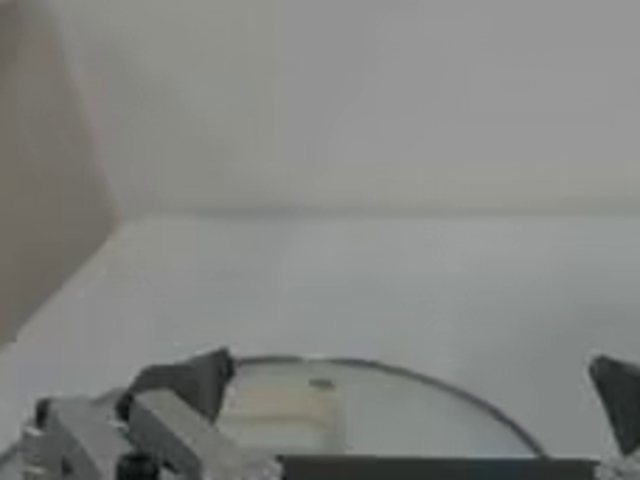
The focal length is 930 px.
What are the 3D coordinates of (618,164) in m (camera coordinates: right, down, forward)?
(0.238, -0.060, 0.717)

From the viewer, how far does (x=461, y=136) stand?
736 millimetres

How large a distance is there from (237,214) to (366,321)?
22.6 cm

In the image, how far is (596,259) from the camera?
646 mm

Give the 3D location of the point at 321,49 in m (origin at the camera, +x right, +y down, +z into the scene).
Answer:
(0.002, -0.154, 0.734)

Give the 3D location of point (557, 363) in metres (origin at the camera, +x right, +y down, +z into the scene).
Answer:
(0.138, 0.070, 0.535)

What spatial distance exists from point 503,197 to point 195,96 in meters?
0.269

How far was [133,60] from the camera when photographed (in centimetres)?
77.2

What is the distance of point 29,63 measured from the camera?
0.793 m

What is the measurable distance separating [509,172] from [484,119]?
4.8cm

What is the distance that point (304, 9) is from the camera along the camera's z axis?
2.380 feet

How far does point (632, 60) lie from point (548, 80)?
2.58 inches

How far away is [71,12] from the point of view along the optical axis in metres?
0.768

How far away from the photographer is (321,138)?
2.502 feet

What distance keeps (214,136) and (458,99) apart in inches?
8.19

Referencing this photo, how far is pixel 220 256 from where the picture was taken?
71.8 cm

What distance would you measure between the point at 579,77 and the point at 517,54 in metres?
0.051

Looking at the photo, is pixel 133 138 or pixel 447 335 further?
pixel 133 138

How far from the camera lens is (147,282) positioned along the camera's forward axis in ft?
2.265
